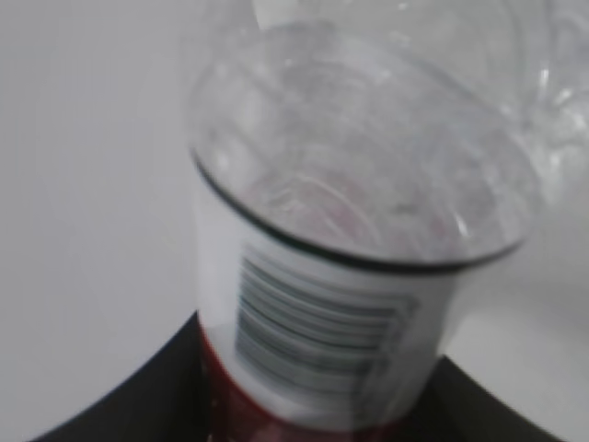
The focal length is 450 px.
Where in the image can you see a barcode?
(317,322)

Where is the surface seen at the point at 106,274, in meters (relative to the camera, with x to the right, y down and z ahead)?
(-0.124, 0.045, 0.300)

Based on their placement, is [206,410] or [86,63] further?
[86,63]

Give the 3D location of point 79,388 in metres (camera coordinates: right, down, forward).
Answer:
(-0.133, 0.113, 0.282)

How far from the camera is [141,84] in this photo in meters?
0.33

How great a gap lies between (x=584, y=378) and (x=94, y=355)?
280 mm

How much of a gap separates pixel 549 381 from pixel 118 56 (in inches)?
13.55

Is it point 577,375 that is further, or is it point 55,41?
point 55,41

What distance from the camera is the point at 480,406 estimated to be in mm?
75

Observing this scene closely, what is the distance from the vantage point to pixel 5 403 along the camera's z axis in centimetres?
26.4

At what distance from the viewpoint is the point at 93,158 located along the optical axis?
1.009 feet

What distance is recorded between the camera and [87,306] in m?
0.29

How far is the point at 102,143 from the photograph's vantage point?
12.29 inches

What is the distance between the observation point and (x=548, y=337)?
0.798ft

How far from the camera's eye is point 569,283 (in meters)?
0.23

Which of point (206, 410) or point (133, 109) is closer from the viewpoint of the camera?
point (206, 410)

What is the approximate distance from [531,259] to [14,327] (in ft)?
0.97
